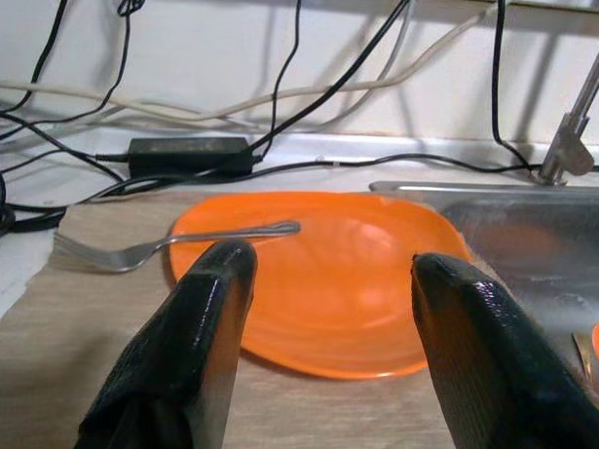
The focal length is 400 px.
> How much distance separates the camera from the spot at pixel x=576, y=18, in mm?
483
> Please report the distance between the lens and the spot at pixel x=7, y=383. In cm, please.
19.2
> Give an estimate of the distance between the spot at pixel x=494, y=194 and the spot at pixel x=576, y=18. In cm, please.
24.0
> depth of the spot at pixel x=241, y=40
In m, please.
0.439
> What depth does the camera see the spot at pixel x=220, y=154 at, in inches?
17.1
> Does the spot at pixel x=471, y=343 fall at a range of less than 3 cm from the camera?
nope
